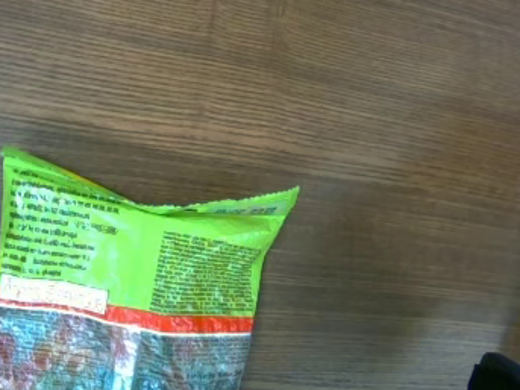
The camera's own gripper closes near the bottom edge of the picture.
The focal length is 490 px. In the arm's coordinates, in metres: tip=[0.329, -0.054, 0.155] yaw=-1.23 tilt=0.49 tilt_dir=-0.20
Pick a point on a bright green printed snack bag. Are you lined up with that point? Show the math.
Bright green printed snack bag: at (126, 276)
Where the gripper would land: (144, 268)
Error right in the picture: about -0.009 m
Error up in the picture: about -0.003 m
Picture right, in the arm's axes = (cos(yaw), sin(yaw)) = (cos(-1.23), sin(-1.23)) = (0.334, -0.942)
Picture up, in the arm's axes = (-sin(yaw), cos(yaw)) = (0.942, 0.334)
Move = error right * picture right + error up * picture up = -0.009 * (0.334, -0.942) + (-0.003) * (0.942, 0.334) = (-0.006, 0.007) m
Goal = tip + move = (0.329, -0.054) + (-0.006, 0.007) = (0.323, -0.047) m
Distance to move = sqrt((-0.006)^2 + 0.007^2) = 0.009 m
Lined up (within 0.02 m)? 0.009 < 0.02, so yes
